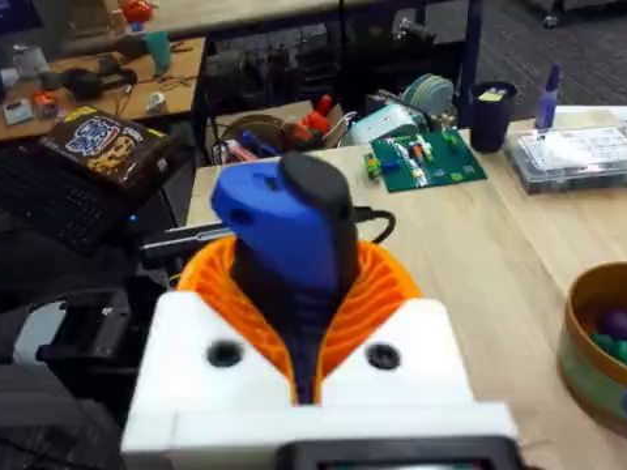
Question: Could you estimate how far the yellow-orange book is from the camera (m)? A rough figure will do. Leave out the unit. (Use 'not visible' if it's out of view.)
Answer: not visible

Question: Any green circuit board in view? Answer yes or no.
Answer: Yes.

